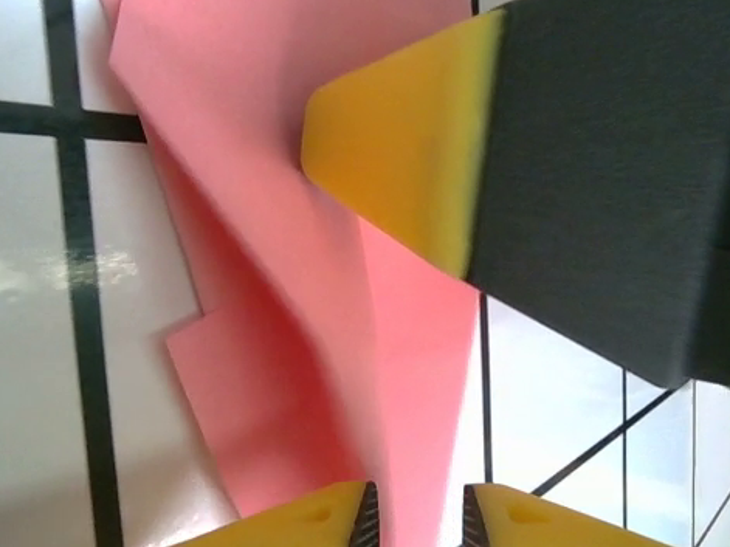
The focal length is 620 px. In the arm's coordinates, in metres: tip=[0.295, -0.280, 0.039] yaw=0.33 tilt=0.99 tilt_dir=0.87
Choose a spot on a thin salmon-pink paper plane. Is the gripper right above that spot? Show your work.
Thin salmon-pink paper plane: at (320, 368)
Where the gripper would land: (289, 471)
Offset right in the image ≈ 0.008 m
Offset up in the image ≈ 0.017 m
Image right, in the arm's axes = (cos(yaw), sin(yaw)) = (cos(0.33), sin(0.33)) = (0.946, 0.324)
Image up, in the arm's axes = (-sin(yaw), cos(yaw)) = (-0.324, 0.946)
Move = offset right × image right + offset up × image up = 0.008 × (0.946, 0.324) + 0.017 × (-0.324, 0.946) = (0.002, 0.019) m
New position = tip + move = (0.295, -0.280) + (0.002, 0.019) = (0.297, -0.261) m
Length of the move = √(0.002² + 0.019²) = 0.019 m
Lined up (within 0.02 m)? 0.019 < 0.02, so yes
